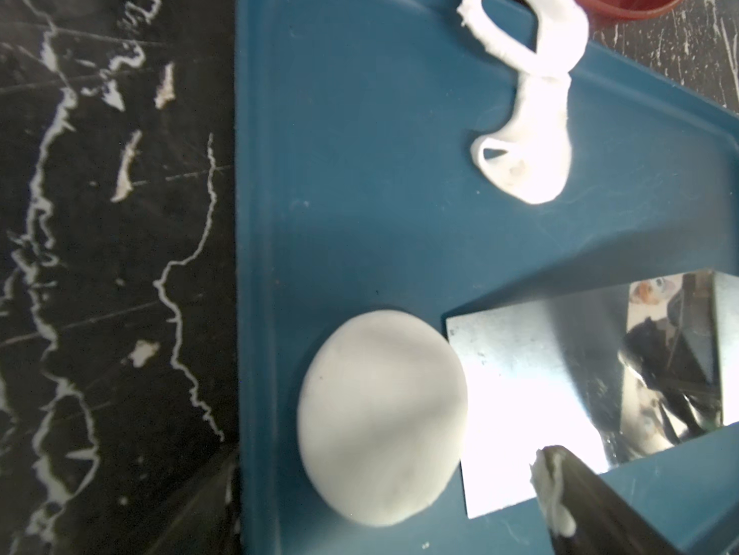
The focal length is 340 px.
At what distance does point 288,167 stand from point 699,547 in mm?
305

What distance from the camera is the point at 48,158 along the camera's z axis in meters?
0.089

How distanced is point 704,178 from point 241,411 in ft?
1.034

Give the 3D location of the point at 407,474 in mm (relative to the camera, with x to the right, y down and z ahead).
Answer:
(13, 59, 110)

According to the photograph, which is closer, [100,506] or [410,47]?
[100,506]

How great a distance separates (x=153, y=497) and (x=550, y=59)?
0.675 ft

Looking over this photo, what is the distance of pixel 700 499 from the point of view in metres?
0.200

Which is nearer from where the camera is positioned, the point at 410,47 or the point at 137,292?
the point at 137,292

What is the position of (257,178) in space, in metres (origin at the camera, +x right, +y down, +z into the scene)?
(-0.033, -0.028, 0.104)

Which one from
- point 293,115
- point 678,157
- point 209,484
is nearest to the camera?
point 209,484

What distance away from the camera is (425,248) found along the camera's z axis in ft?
0.414

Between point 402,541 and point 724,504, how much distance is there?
0.833ft

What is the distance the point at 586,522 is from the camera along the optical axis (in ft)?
0.252

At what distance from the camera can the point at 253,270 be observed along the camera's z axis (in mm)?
102

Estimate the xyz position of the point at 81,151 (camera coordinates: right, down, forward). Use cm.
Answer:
(-7.2, -3.0, 9.2)

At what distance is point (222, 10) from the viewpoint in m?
0.105

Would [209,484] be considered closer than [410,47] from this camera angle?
Yes

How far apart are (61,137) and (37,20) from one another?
1.06 inches

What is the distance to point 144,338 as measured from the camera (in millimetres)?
96

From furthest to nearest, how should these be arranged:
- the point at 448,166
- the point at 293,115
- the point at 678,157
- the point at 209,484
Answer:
the point at 678,157
the point at 448,166
the point at 293,115
the point at 209,484

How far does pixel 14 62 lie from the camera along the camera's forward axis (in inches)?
3.44

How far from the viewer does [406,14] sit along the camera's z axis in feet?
0.413

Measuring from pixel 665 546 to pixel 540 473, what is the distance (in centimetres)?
3.4
